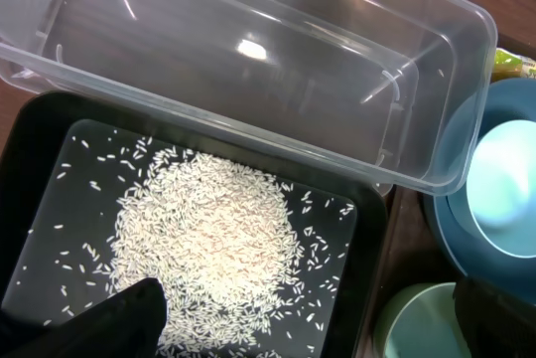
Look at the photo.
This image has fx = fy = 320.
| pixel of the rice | (206, 239) |
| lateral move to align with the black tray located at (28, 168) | Left: 20 cm |
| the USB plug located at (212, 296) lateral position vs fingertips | Not in the image |
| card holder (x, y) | Card holder not visible |
